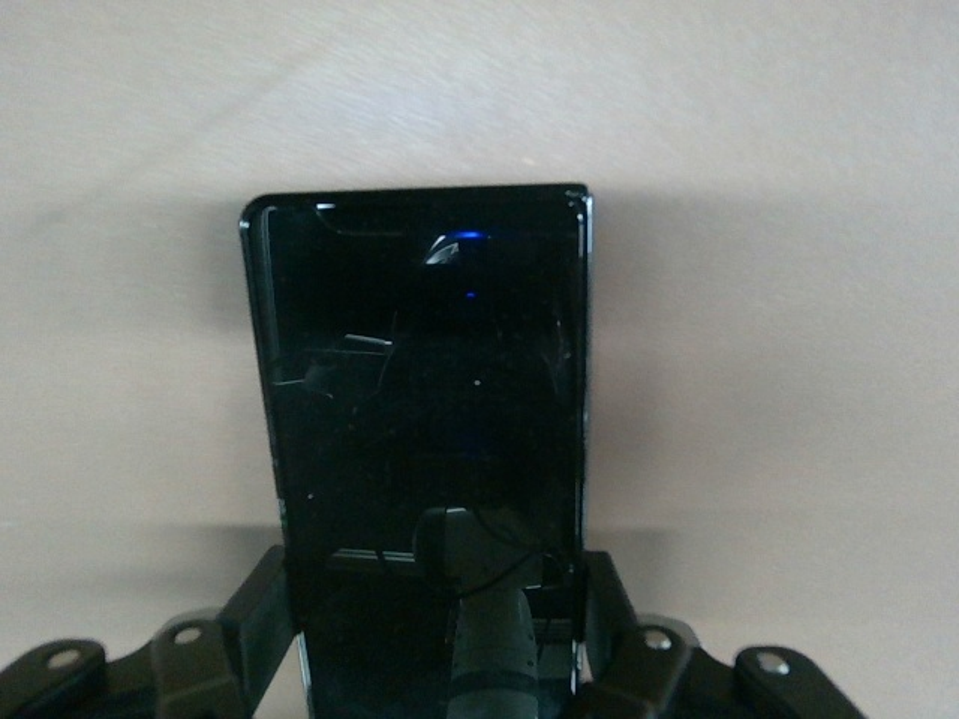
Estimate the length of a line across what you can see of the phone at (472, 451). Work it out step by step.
True size: about 7.0 cm
Edges: (271, 451), (585, 451)
Size in pixels = 585 - 271 = 314 px
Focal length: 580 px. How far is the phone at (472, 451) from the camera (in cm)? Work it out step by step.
Depth = focal length * true size / size in pixels = 580 * 7.0 / 314 = 12.9 cm
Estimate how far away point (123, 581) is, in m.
0.156
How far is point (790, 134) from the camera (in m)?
0.124
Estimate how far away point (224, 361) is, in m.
0.138
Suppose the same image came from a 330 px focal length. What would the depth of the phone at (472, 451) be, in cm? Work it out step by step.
Depth = focal length * true size / size in pixels = 330 * 7.0 / 314 = 7.4 cm
